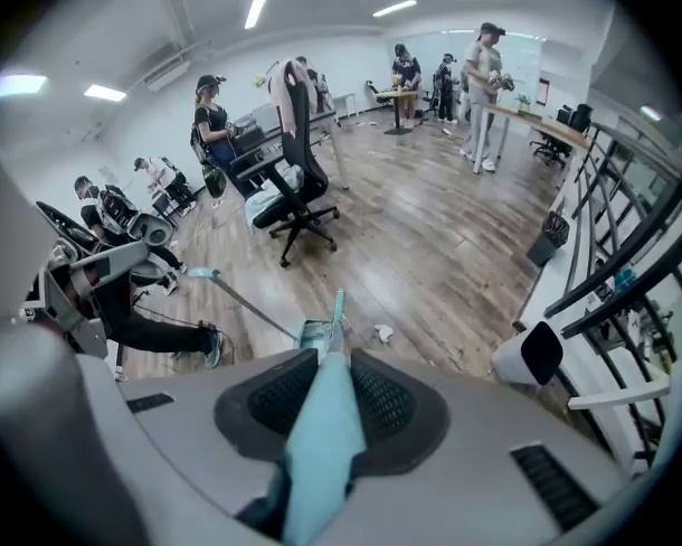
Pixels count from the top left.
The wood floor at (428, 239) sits 110 cm from the camera.
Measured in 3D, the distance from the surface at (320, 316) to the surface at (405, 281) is 55 cm.
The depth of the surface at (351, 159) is 210 cm.
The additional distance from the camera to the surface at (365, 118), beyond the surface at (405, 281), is 266 cm.
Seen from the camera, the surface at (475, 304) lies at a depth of 81 cm.
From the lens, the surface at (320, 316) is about 99 cm away.
